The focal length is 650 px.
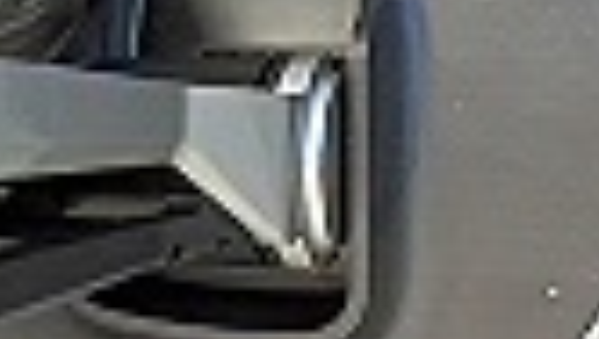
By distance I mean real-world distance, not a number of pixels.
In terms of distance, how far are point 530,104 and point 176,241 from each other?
8.32 inches

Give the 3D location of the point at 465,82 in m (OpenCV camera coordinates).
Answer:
(0.096, -0.050, 0.371)

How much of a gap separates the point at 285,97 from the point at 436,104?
3.85 inches

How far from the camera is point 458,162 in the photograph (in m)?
0.376

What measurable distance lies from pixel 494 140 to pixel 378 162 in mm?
68

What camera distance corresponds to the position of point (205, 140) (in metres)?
0.267

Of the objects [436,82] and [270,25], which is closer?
[436,82]

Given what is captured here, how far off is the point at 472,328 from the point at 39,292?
0.798 ft

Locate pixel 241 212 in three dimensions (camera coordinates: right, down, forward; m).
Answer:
(-0.026, 0.019, 0.302)

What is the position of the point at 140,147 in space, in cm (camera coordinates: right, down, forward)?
(-5.6, -0.8, 23.3)

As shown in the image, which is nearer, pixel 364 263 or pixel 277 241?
pixel 277 241

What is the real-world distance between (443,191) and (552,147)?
0.065 m

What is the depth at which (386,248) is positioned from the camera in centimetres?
38.3

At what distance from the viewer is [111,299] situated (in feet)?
1.502

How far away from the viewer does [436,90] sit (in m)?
0.371

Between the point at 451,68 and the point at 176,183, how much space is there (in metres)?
0.180

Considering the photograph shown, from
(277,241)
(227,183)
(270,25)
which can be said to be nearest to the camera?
(227,183)

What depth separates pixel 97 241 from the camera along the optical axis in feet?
0.826

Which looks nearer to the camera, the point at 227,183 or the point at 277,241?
the point at 227,183

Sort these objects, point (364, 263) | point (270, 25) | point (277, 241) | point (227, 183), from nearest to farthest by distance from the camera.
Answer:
1. point (227, 183)
2. point (277, 241)
3. point (364, 263)
4. point (270, 25)

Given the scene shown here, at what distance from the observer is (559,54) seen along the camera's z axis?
0.363 meters

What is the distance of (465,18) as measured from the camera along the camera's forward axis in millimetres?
371

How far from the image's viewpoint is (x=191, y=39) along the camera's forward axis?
47.7 cm
